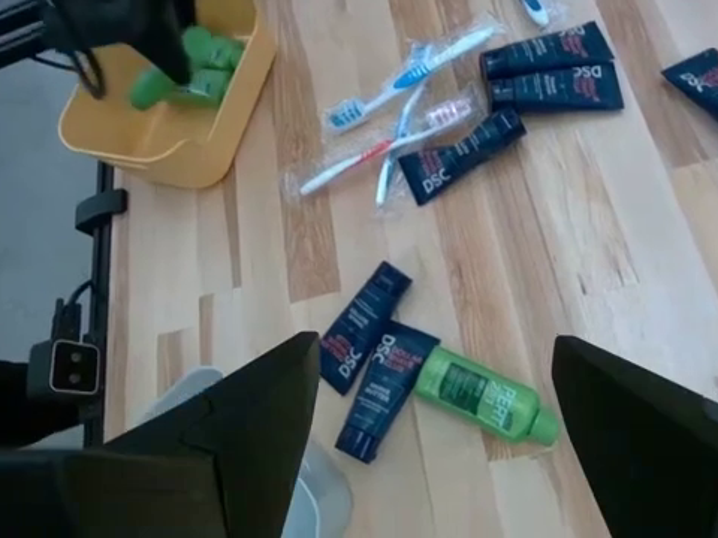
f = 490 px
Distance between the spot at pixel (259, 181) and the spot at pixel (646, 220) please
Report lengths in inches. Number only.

13.0

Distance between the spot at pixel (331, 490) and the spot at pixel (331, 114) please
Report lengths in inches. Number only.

12.2

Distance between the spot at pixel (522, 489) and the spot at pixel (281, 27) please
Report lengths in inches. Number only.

19.1

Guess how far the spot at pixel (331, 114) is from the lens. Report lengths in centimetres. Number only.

43.9

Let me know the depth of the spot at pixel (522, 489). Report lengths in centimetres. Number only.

31.3

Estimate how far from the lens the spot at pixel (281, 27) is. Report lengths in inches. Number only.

20.3

